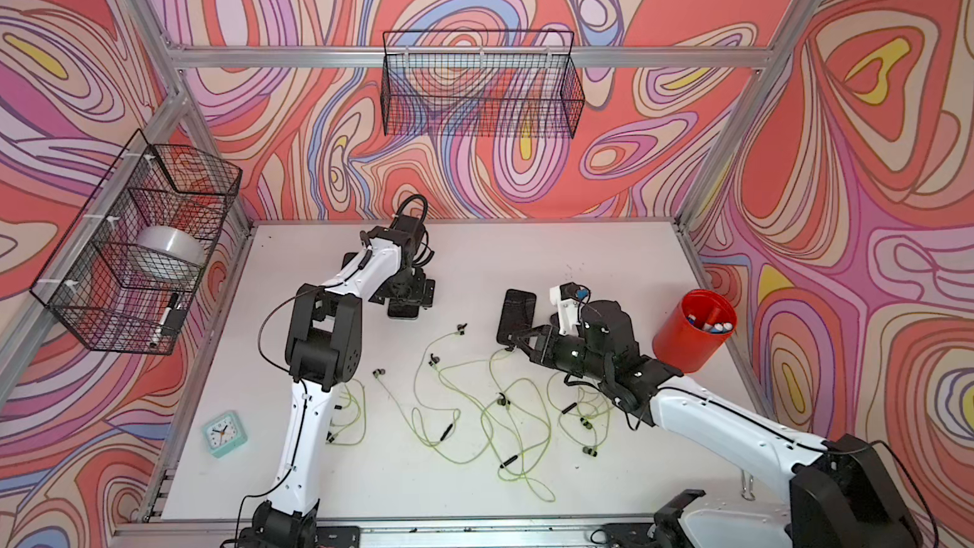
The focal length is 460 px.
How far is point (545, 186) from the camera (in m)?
1.191
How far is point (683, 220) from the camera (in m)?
1.243
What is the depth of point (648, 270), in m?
1.136
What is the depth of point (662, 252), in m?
1.165
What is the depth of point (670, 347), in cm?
99.2
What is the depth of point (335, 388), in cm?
65.3
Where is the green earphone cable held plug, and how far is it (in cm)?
(593, 452), 84.8 cm
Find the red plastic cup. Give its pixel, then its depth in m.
(696, 330), 0.846 m
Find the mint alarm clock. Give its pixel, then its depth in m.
(224, 434), 0.856 m
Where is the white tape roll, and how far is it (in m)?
(178, 254), 0.739 m
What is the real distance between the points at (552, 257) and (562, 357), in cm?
48.4
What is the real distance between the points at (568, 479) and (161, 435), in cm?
79.0
